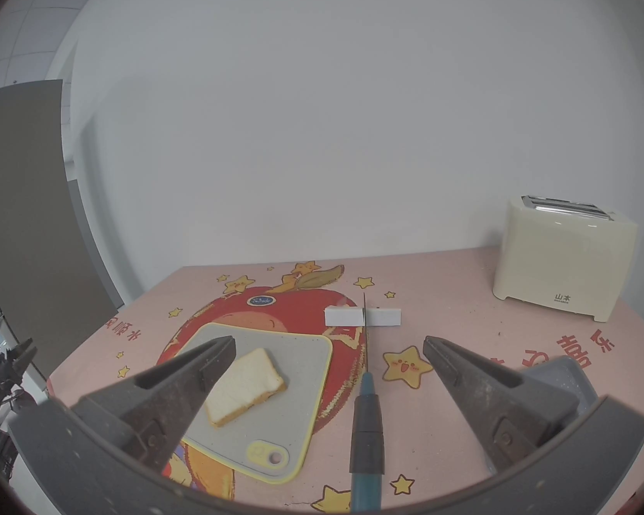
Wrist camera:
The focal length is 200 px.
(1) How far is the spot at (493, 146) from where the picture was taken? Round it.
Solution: About 29 cm.
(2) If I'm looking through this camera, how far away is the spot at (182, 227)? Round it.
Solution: About 50 cm.
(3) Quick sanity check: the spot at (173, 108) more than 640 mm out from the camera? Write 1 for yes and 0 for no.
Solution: 0
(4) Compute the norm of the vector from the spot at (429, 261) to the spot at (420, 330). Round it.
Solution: About 17 cm.
